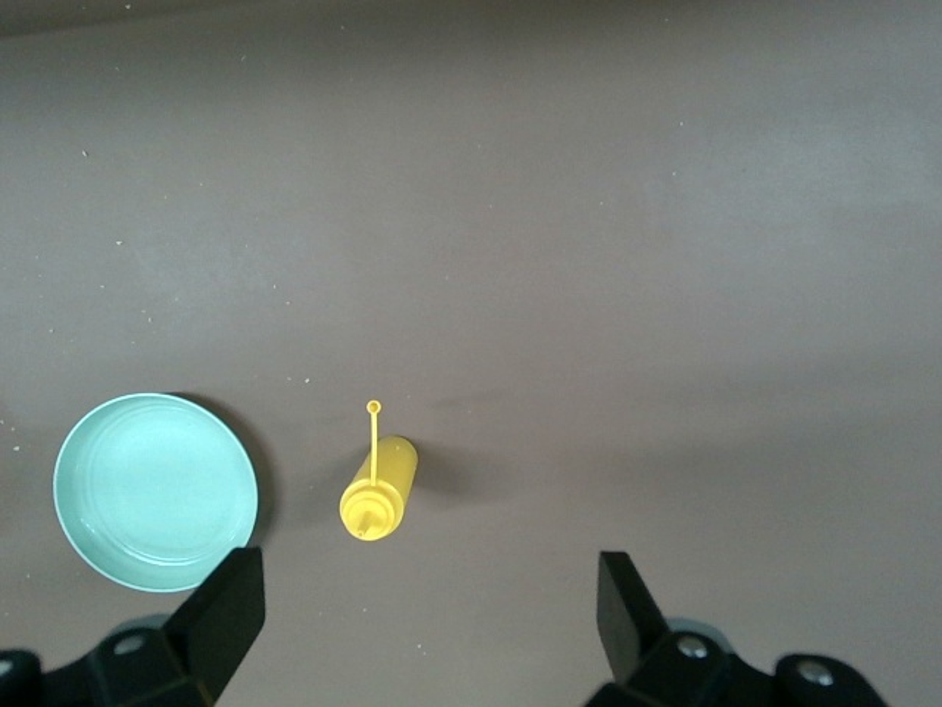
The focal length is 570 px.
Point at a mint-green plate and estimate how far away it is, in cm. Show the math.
Pixel: (155, 489)
Edge pixels: (79, 554), (226, 427)
Span in pixels = √((226 - 79)² + (554 - 427)²) = 194 px
Physical span ≈ 19.5 cm
Distance from the camera = focal length · physical span / span in pixels = 570 · 19.5 / 194 = 57.3 cm
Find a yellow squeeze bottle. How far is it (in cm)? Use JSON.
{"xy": [374, 500], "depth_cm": 41.3}
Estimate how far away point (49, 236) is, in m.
0.545
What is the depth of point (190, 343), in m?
0.554
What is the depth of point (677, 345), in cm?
54.5
